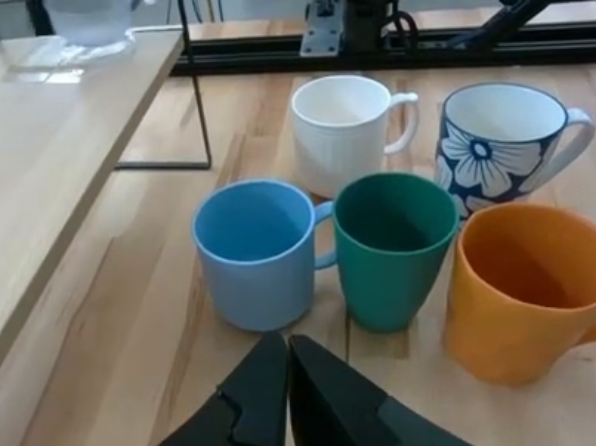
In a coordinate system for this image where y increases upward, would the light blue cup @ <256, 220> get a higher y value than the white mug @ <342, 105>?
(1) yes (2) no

2

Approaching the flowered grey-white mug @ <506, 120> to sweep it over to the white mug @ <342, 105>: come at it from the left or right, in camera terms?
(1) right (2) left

1

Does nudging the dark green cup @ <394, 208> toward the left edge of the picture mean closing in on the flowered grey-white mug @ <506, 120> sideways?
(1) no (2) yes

1

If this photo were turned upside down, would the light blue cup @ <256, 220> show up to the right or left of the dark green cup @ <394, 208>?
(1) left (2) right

2

